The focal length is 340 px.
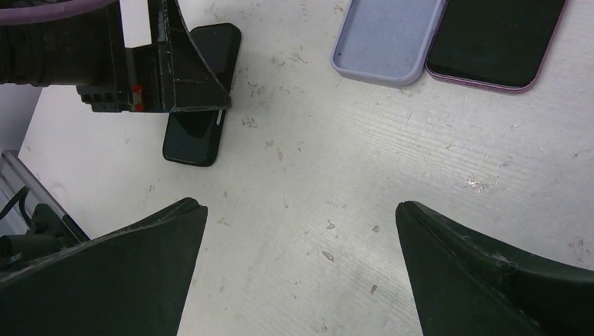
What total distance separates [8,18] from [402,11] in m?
0.256

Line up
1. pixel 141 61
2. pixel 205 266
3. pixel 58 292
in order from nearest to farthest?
pixel 58 292, pixel 141 61, pixel 205 266

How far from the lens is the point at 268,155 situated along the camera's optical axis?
30.8cm

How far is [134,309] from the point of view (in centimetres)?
9.1

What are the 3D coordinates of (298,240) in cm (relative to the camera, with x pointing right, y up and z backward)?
(0.2, -6.0, -27.9)

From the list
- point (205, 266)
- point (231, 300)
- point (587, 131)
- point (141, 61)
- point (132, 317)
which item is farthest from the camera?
point (205, 266)

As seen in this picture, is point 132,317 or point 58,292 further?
point 132,317

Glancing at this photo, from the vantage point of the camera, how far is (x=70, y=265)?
73 mm

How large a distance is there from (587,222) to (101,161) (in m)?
0.509

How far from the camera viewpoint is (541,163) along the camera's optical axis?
19.9 cm

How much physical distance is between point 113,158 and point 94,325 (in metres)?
0.416

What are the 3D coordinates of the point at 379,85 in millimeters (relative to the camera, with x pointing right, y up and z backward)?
(65, 65, -261)

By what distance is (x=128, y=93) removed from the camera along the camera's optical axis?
25.8 centimetres

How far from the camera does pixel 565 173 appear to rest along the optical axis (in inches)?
7.56

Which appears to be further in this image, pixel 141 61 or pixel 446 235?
pixel 141 61

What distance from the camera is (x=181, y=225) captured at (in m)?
0.126

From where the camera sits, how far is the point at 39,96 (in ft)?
2.018

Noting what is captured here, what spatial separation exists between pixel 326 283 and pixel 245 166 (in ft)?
0.428

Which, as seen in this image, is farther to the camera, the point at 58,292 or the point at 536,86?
the point at 536,86

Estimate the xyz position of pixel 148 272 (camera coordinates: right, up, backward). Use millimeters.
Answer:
(-44, -31, -100)

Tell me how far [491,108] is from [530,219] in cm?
7.5

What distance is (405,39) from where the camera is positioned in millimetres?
251

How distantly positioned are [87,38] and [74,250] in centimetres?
21.2
